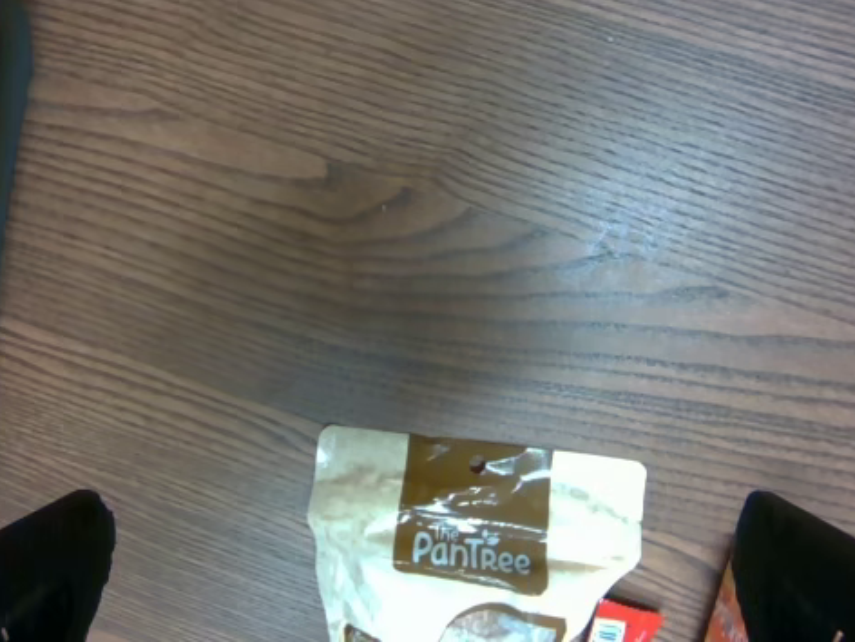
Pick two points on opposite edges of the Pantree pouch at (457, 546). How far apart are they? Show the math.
True span ≈ 15.3 cm
Edges: (313, 531), (634, 565)
Apparent span = √((634 - 313)² + (565 - 531)²) = 323 px
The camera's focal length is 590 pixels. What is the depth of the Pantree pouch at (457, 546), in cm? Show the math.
Depth = focal length × true span / apparent span = 590 × 15.3 / 323 = 27.9 cm
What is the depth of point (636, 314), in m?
0.27
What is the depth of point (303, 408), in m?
0.29
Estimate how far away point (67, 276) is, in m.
0.29
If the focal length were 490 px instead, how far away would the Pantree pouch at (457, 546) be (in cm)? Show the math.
Depth = focal length × true span / apparent span = 490 × 15.3 / 323 = 23.2 cm
